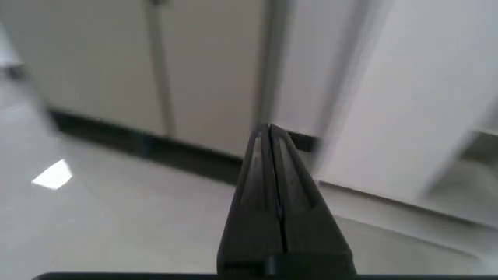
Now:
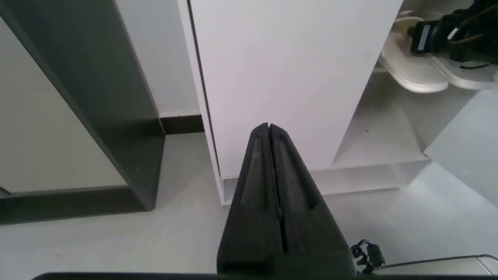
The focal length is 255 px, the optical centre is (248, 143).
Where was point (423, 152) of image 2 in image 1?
out of view
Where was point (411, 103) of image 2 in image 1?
out of view
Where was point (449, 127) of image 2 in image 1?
out of view
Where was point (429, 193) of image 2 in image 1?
out of view
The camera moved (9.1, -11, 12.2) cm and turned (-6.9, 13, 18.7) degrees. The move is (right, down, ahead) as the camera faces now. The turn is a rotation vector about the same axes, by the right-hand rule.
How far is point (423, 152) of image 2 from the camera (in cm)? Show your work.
In image 1: out of view, so can't triangulate
Depth by eye ≈ 45.0 cm
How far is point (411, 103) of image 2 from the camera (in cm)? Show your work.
In image 1: out of view, so can't triangulate
Depth by eye ≈ 47.9 cm
